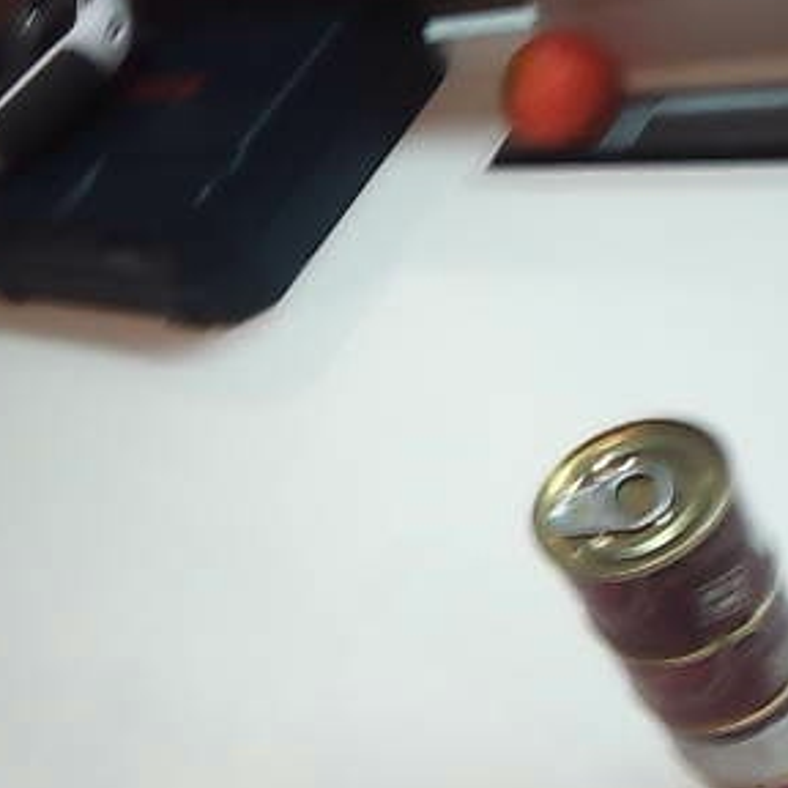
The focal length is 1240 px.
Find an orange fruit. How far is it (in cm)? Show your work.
Position in the image: (562, 77)
Opposite edges: (504, 88), (619, 88)
Apparent size = 619 - 504 = 115 px
Actual size ~ 6.7 cm
Depth = focal length * actual size / apparent size = 1240 * 6.7 / 115 = 72.2 cm
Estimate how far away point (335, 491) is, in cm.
66.1
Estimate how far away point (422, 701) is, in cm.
54.5
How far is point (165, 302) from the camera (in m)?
0.830
